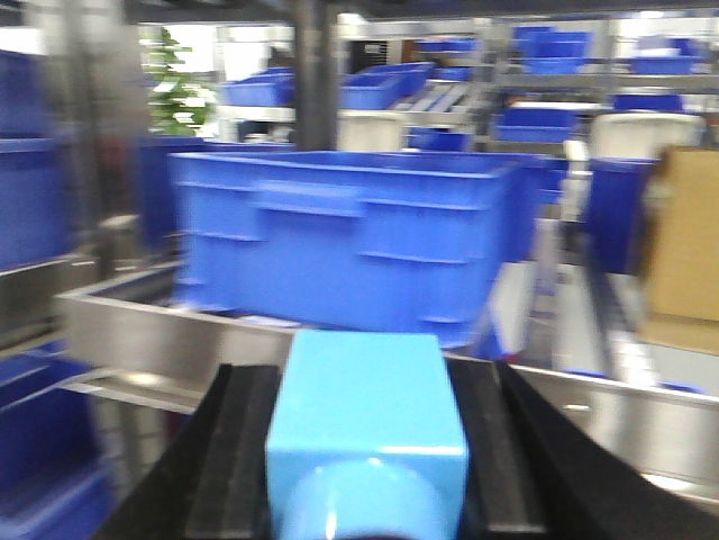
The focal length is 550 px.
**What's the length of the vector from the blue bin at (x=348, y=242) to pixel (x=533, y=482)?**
44.8 centimetres.

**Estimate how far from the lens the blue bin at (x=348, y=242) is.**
52.4 centimetres.

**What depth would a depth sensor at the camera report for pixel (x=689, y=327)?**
58.5 centimetres.

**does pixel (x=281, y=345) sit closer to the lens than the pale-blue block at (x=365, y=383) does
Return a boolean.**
False

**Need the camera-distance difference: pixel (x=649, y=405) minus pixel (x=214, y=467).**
36.2 centimetres.

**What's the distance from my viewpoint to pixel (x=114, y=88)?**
63.1 centimetres.

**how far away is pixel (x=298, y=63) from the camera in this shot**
97.2 centimetres.

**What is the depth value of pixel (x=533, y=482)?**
7.9 centimetres.

